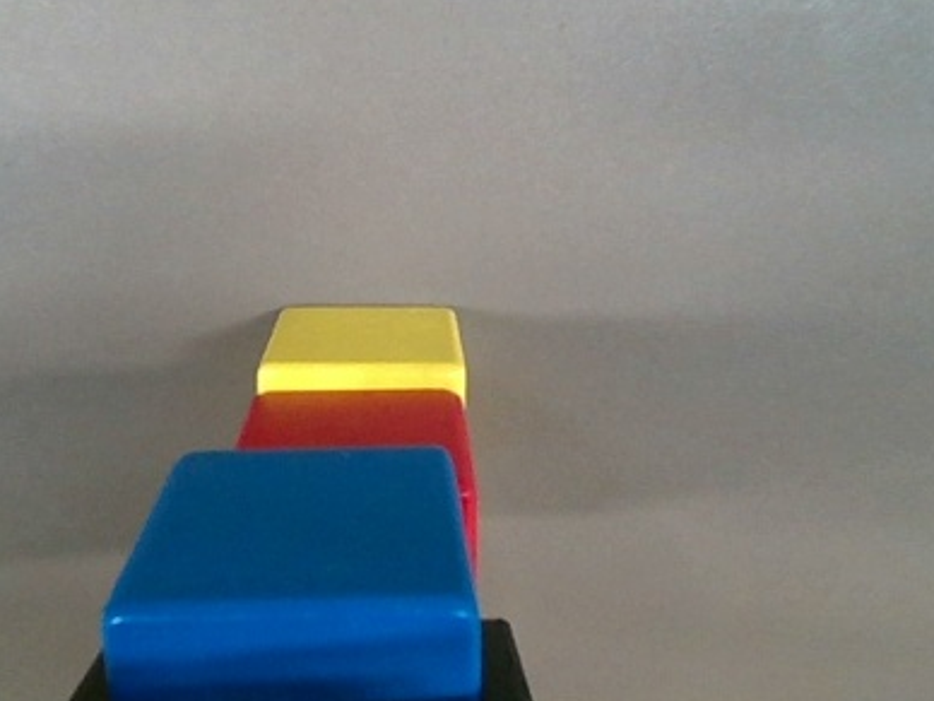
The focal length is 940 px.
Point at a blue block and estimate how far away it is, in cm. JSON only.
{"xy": [294, 646], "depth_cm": 12.1}
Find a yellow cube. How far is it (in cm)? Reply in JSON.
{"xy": [362, 348], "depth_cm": 23.4}
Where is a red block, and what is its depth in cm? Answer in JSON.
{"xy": [362, 422], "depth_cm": 20.7}
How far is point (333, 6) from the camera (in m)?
0.239
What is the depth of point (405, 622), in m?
0.121
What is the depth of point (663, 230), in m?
0.255
